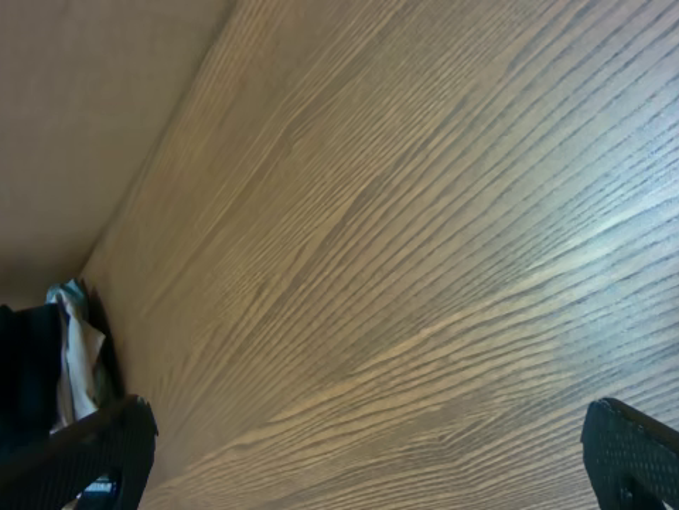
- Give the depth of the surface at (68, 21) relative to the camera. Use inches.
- 16.1 in
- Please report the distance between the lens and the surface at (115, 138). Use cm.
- 56.0 cm
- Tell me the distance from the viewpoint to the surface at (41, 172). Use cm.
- 55.4 cm
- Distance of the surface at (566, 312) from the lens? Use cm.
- 26.6 cm
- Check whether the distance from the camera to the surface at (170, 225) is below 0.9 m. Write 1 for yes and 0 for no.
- 1
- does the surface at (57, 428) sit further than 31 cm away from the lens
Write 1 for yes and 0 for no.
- 1
